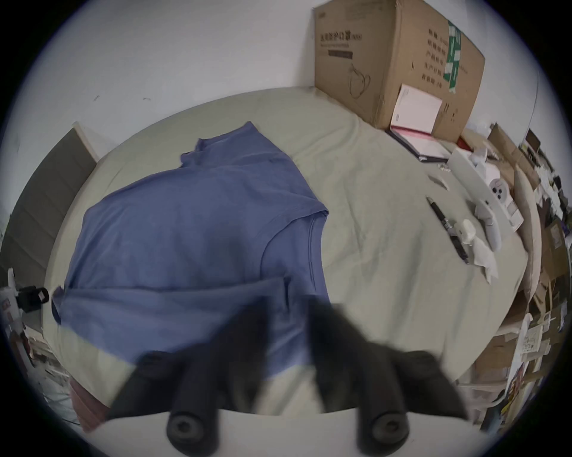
- For this image, is the camera closer to pixel (288, 187) or not, when compared with pixel (262, 222)? Format: JSON
- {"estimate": false}
- If you measured from the camera, would pixel (257, 142) or pixel (386, 184) be closer? Format: JSON
- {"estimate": "pixel (386, 184)"}
- Which is the more distant of pixel (357, 188) and pixel (397, 105)? Format: JSON
- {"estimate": "pixel (397, 105)"}
- Is pixel (384, 170) at less than 13 cm from the camera? Format: JSON
- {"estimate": false}
